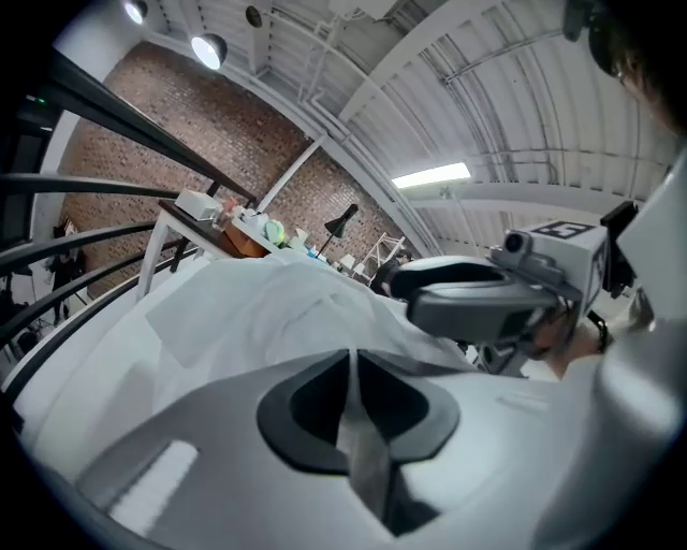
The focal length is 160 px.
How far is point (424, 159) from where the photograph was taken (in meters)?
2.075

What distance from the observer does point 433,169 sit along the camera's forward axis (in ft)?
4.910

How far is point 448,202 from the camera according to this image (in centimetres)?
213.3

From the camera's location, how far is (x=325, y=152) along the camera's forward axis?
249.0 cm

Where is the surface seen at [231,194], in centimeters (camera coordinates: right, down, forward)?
(-186.5, -122.4, 213.2)

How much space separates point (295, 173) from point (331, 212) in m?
0.913

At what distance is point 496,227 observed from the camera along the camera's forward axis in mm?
2154

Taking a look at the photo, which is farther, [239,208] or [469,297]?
[239,208]

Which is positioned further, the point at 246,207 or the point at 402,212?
the point at 402,212

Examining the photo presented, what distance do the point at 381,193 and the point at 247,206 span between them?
8.130 ft

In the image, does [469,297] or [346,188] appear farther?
[346,188]

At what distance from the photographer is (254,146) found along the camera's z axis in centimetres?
204.0

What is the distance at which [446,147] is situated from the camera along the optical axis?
1636 mm

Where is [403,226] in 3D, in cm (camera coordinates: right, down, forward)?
(124.8, -103.3, 352.5)

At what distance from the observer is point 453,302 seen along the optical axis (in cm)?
7.7

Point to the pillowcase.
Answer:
(268, 312)

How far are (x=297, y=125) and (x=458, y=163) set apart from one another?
257.6 cm

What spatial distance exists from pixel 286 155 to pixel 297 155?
0.199 metres
